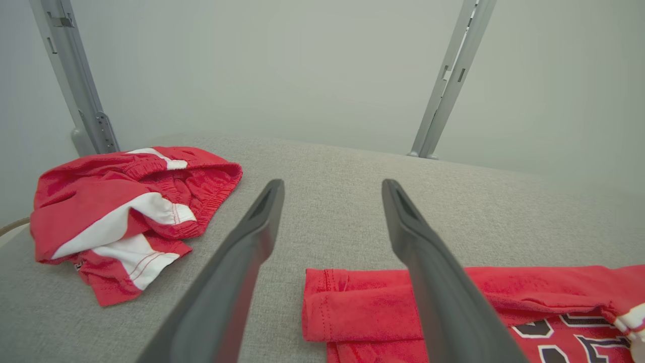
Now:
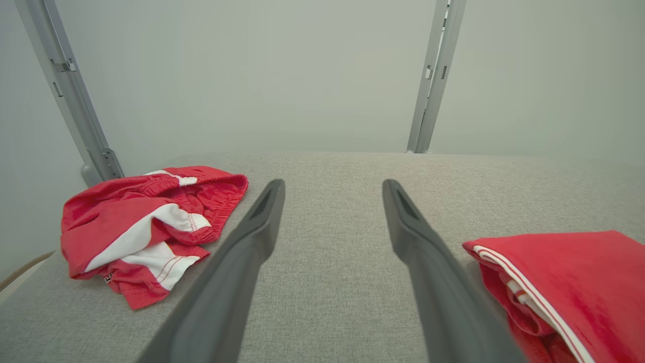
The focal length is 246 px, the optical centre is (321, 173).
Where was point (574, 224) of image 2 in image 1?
[580, 258]
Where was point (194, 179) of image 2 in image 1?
[184, 163]
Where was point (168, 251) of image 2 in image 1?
[145, 245]
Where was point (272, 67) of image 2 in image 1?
[282, 47]
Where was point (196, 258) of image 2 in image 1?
[175, 256]
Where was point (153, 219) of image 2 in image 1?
[130, 209]
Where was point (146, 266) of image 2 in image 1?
[119, 260]
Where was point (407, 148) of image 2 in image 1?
[411, 149]
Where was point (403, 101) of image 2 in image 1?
[415, 99]
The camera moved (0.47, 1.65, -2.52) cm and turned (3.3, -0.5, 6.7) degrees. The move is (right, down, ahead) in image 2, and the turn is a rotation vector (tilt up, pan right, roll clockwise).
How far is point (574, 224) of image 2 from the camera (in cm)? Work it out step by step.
Match in image 1: (580, 258)
Lens distortion: too large to triangulate
Depth by eye ≈ 29.8 cm
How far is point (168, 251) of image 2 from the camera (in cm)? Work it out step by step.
Match in image 1: (145, 245)
Lens distortion: small
Without the rotation = (145, 245) rotated by (-3.3, 0.5, -6.7) degrees = (155, 281)
Disparity in y = 281 - 251 = 30 px
Pixels from centre = 281 - 173 = 108 px
Depth = (focal length · move down - pixels from centre · move ahead) / disparity = (246 · 1.65 - 108 · (-2.52)) / 30 = (405.9 - (-272.16)) / 30 = 678.06 / 30 = 22.6 cm
